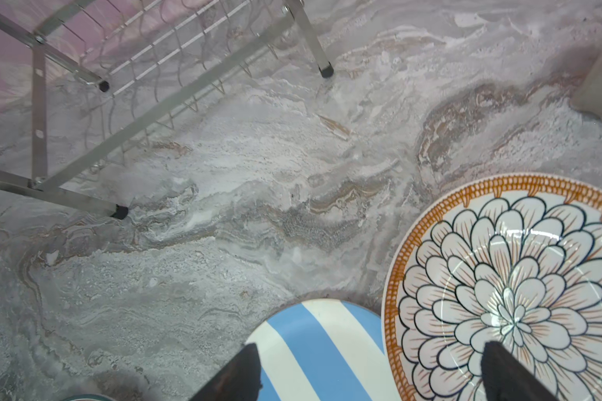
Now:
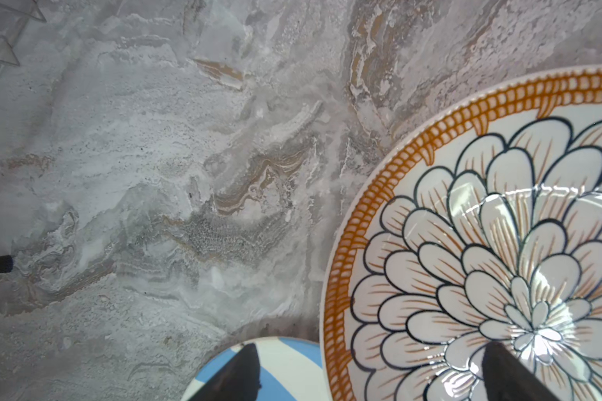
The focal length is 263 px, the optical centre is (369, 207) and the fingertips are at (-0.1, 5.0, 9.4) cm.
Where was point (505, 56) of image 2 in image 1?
[513, 162]
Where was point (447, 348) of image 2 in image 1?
[457, 327]
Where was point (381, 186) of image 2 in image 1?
[437, 211]
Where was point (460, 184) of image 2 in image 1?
[480, 223]
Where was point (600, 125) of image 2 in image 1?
[560, 207]
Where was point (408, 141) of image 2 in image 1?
[458, 190]
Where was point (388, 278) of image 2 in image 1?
[426, 271]
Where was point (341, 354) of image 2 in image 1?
[393, 308]
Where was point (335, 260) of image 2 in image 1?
[402, 247]
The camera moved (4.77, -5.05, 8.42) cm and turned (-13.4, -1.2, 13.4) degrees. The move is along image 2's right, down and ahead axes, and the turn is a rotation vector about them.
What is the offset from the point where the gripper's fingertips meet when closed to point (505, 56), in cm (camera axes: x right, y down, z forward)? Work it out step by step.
In image 1: (513, 162)
Lens distortion: small
With the camera's turn undone = (513, 162) rotated by (13.4, 1.2, -13.4) degrees = (510, 57)
Disparity in x = 510 − 505 = 5 px, too small to triangulate
Estimated depth ≈ 14.0 cm
Right of the camera ≈ 7.2 cm
Down from the camera ≈ -7.5 cm
From the fingertips = (right, down, depth) − fingertips = (7.2, -7.5, 14.0) − (-0.1, 5.0, 9.4) = (7.3, -12.5, 4.6) cm
If I closed now, would that point be between the fingertips? no
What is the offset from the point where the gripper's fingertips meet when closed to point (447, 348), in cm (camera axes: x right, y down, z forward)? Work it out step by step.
In image 1: (457, 327)
Lens distortion: small
With the camera's turn undone = (457, 327) rotated by (13.4, 1.2, -13.4) degrees = (474, 238)
Disparity in y = 238 − 348 = -110 px
Pixels from centre = 238 − 207 = 31 px
Depth = (focal length × move down − pixels from centre × move ahead) / disparity = (263 × (-5.05) − 31 × 8.42) / (-110) = (-1328.15 − 261.02) / (-110) = -1589.17 / (-110) = 14.4 cm
Right of the camera ≈ 4.3 cm
Down from the camera ≈ 7.2 cm
From the fingertips = (right, down, depth) − fingertips = (4.3, 7.2, 14.4) − (-0.1, 5.0, 9.4) = (4.4, 2.2, 5.0) cm
If I closed now, would that point be between the fingertips? no
